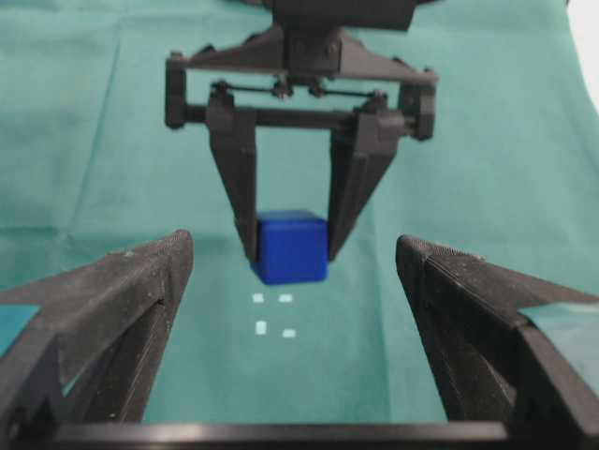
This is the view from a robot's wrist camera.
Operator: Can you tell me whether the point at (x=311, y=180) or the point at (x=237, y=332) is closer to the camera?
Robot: the point at (x=237, y=332)
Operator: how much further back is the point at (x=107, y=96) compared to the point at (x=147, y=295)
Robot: approximately 428 mm
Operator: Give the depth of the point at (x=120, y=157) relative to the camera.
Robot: approximately 515 mm
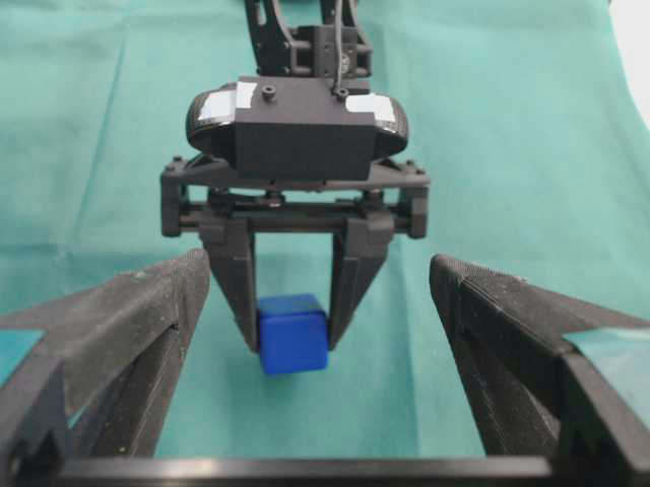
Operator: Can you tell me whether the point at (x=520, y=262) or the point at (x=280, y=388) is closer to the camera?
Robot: the point at (x=280, y=388)
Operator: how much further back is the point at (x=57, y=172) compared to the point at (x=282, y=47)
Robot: approximately 204 mm
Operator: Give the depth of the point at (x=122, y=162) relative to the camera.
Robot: approximately 516 mm
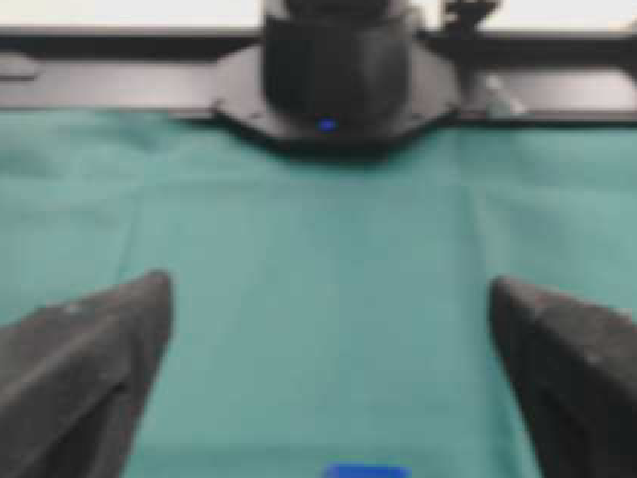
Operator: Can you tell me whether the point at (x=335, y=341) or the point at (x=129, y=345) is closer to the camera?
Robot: the point at (x=129, y=345)
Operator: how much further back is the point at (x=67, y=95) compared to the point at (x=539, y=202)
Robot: approximately 158 mm
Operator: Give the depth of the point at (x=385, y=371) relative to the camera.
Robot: approximately 558 mm
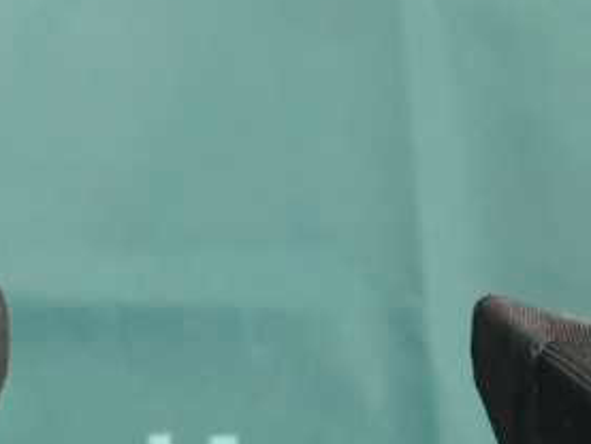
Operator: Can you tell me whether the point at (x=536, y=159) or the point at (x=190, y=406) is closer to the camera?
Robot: the point at (x=190, y=406)
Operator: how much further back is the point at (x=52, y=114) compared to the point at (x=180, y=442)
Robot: approximately 78 mm
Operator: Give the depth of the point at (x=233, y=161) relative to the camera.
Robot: approximately 515 mm
